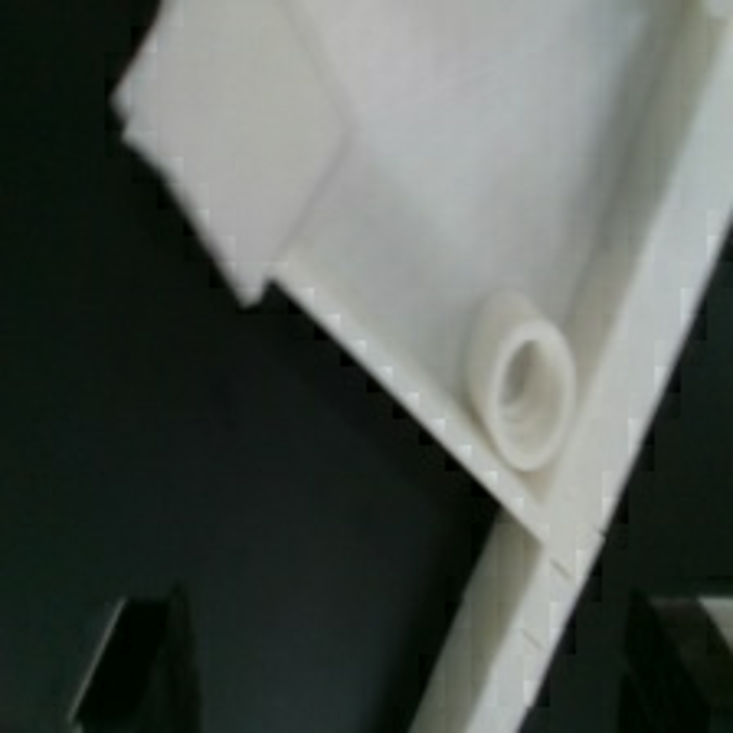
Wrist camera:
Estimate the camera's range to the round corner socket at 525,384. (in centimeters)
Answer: 20
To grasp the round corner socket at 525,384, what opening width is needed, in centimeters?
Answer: 4
